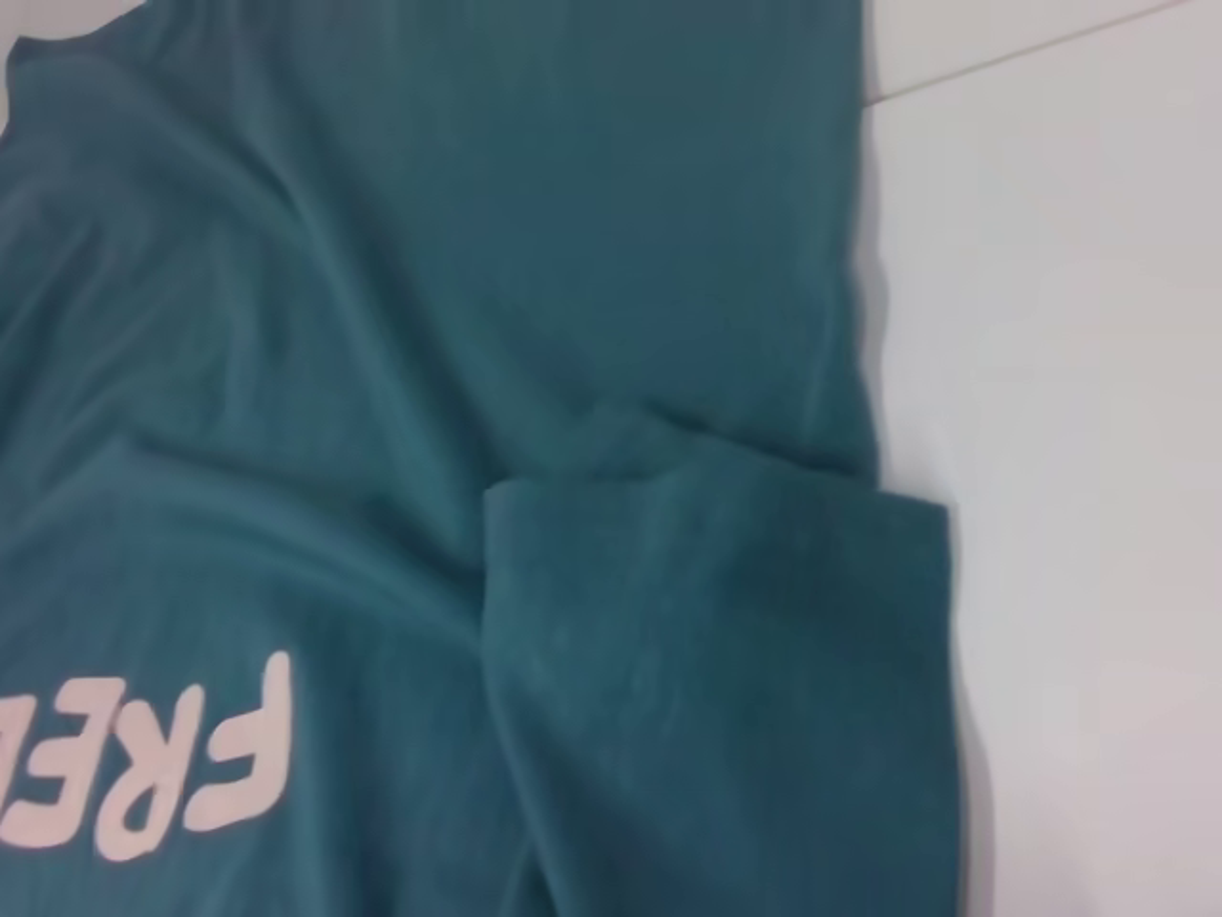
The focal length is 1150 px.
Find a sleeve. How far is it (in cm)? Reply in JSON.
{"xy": [718, 640], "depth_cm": 24.6}
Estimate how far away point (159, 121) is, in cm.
54.7
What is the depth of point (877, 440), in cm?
28.0
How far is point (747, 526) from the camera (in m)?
0.258
